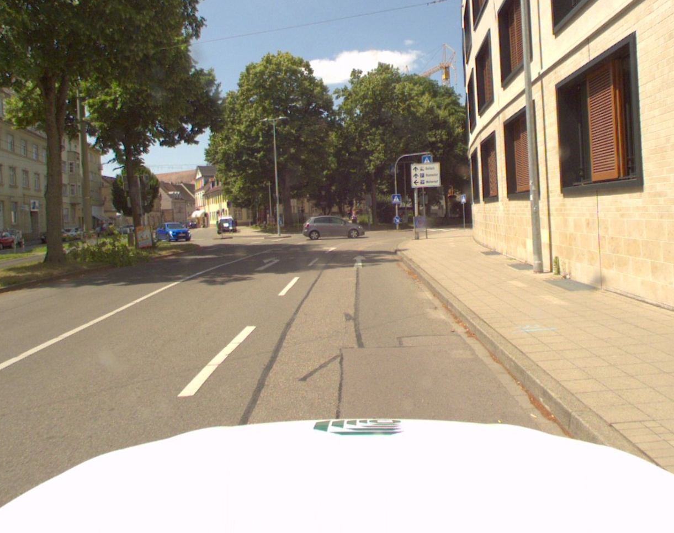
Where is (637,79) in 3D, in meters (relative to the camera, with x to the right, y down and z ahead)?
(4.05, -2.47, 6.88)

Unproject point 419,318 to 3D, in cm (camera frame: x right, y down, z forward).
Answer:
(118, 71, 764)

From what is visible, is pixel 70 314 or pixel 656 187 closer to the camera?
pixel 656 187

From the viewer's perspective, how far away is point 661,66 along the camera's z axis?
632 centimetres

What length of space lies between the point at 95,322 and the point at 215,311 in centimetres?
168

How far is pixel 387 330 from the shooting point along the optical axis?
702 cm

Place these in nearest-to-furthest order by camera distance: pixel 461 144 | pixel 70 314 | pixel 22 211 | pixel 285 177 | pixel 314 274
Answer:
pixel 70 314 < pixel 314 274 < pixel 285 177 < pixel 22 211 < pixel 461 144

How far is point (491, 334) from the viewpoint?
5.85 metres

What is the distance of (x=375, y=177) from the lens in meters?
53.8

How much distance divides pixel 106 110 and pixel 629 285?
21.8 m

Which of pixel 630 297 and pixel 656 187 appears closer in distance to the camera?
pixel 656 187

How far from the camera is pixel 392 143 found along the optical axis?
160ft

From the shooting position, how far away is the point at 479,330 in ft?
21.4

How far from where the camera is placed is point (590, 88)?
883cm

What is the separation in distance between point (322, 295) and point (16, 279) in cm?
833

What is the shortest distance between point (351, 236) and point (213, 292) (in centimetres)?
2471

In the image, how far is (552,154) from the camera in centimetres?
1043

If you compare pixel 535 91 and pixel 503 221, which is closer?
pixel 535 91

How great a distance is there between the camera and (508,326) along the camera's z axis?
627cm

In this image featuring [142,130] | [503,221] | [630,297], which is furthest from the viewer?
[142,130]

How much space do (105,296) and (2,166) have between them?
167ft

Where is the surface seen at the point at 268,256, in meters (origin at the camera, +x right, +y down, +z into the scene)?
(-2.57, -0.42, 20.60)

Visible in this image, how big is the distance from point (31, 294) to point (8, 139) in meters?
52.8
